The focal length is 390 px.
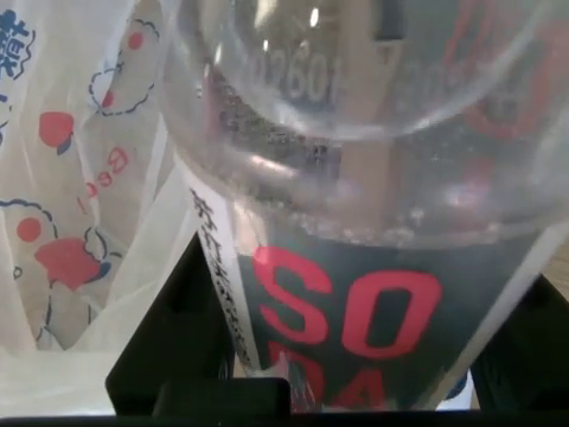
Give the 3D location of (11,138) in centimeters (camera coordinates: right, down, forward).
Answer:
(-17.9, -4.9, 26.1)

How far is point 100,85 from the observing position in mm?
288

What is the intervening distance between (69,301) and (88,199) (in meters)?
0.075

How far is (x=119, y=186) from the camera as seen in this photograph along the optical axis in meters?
0.289

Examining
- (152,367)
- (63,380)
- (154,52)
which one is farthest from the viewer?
(154,52)

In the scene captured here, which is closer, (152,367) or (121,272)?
(152,367)

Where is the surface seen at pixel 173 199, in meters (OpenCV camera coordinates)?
(-0.076, -0.009, 0.271)

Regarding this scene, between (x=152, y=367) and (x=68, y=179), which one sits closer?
(x=152, y=367)

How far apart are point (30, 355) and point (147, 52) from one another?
0.229 metres

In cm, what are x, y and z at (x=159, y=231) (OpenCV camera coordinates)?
(-8.6, 1.3, 27.1)

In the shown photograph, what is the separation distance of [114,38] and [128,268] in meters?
0.164

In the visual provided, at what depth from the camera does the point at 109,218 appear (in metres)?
0.287

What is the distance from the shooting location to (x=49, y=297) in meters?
0.285

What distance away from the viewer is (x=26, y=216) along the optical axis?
28.6 cm

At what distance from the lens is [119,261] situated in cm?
28.0

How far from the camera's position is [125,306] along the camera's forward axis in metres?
0.267

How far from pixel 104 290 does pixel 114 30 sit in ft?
0.606

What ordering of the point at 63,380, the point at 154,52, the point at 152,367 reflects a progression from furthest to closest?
the point at 154,52 → the point at 63,380 → the point at 152,367

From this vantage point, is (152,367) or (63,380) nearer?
(152,367)

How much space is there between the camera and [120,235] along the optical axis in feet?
0.930

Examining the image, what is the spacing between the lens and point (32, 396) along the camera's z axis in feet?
0.742

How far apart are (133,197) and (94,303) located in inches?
3.13

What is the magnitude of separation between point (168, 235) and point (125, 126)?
0.093 m
